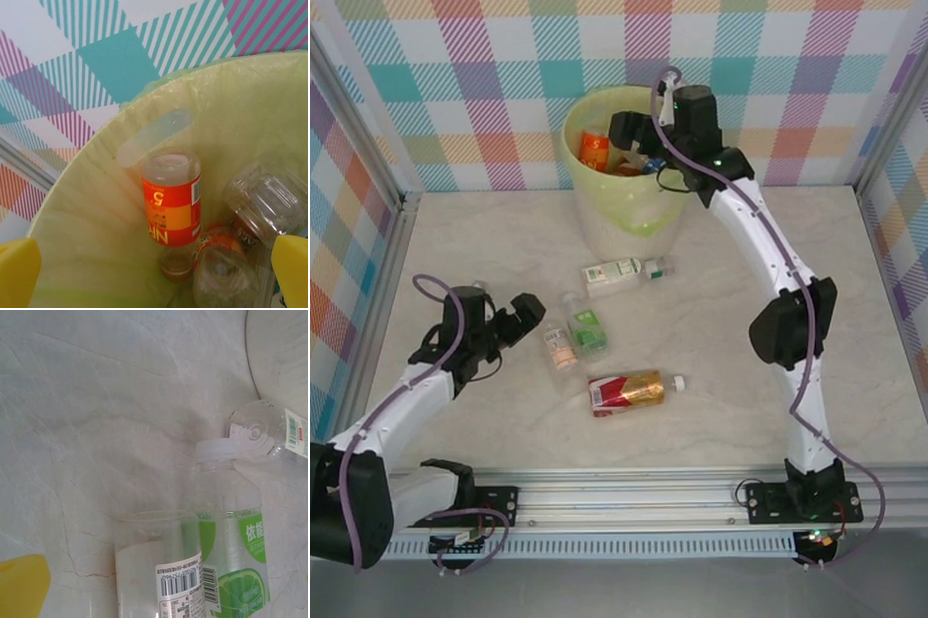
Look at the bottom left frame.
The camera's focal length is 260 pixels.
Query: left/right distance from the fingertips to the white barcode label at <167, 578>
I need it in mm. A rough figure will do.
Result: Left 6 mm
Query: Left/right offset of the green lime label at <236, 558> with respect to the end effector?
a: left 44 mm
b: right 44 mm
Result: b: right 44 mm
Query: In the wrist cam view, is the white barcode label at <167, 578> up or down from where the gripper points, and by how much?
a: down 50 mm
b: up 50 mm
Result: a: down 50 mm
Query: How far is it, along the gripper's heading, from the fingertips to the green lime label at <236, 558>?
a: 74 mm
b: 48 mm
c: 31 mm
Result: a: 74 mm
